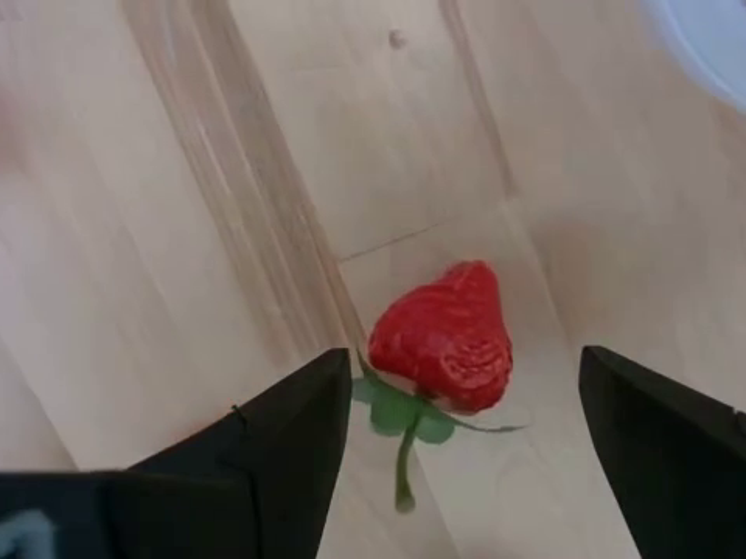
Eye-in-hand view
fingertips to the green stem (inches) ... 2.1
fingers-to-red strawberry vertical offset, gripper frame (inches; positive means down) ... -0.4
camera depth of the red strawberry (inches) ... 3.8
